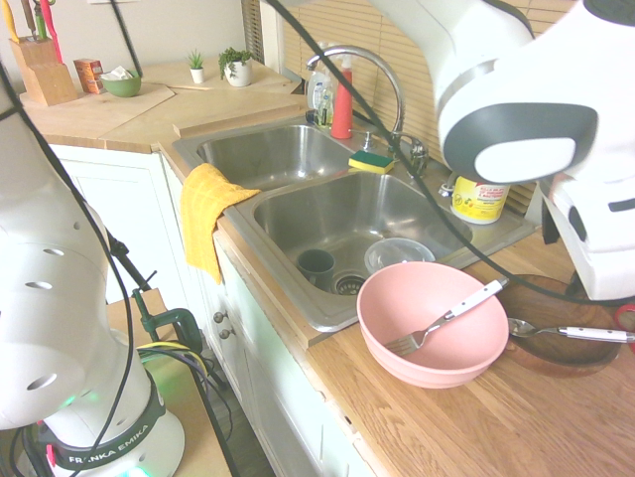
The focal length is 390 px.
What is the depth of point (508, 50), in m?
0.312
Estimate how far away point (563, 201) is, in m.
0.355
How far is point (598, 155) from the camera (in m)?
0.308
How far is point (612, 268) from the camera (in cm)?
33.7
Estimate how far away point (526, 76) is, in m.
0.277
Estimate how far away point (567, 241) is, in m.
0.418
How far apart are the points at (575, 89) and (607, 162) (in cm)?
8.1
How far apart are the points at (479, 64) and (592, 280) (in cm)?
22.1
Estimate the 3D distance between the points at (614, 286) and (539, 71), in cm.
21.2
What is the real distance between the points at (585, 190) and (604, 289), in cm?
9.5
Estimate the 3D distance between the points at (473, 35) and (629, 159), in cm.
16.3
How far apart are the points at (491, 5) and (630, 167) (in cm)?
18.4
